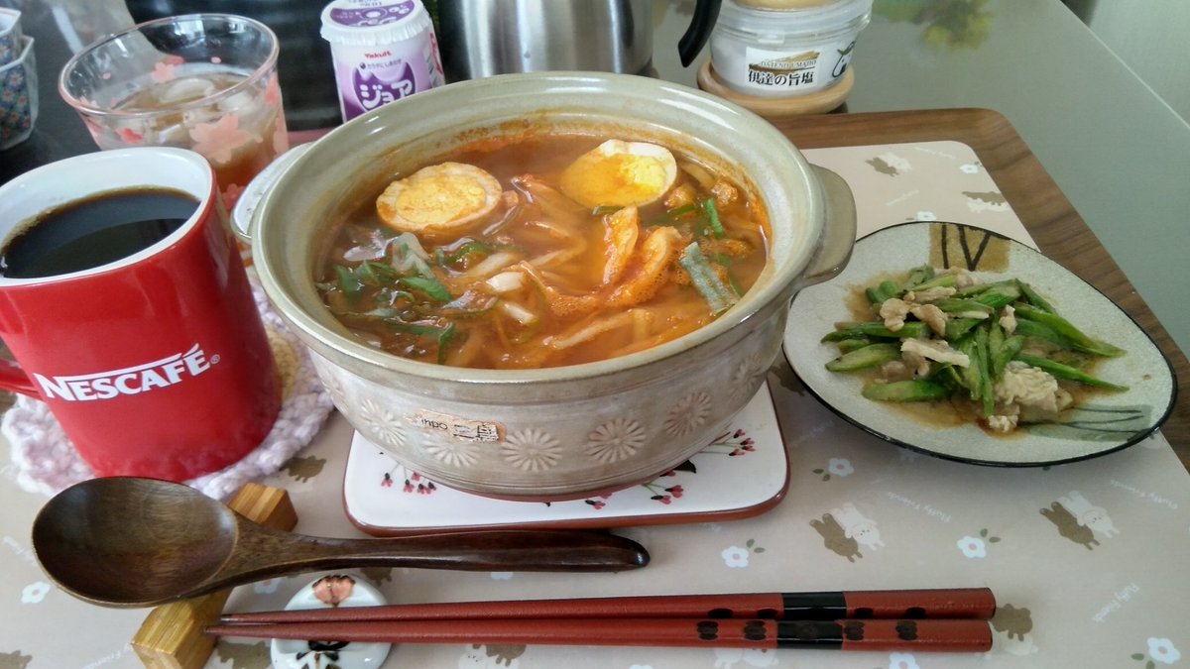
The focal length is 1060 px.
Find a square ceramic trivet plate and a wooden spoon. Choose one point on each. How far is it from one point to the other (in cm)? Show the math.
Square ceramic trivet plate: at (660, 499), depth ~ 34.0 cm
Wooden spoon: at (238, 548), depth ~ 31.9 cm
Difference in the image plane ~ 12.8 cm
Depth difference = 34.0 - 31.9 = 2.1 cm
Total distance = sqrt(difference in the image plane**2 + depth difference**2) = sqrt(12.8**2 + 2.1**2) = 13.0 cm
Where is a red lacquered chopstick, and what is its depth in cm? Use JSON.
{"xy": [641, 635], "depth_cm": 30.2}
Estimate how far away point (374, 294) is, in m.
0.36
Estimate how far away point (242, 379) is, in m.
0.35
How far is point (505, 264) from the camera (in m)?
0.38
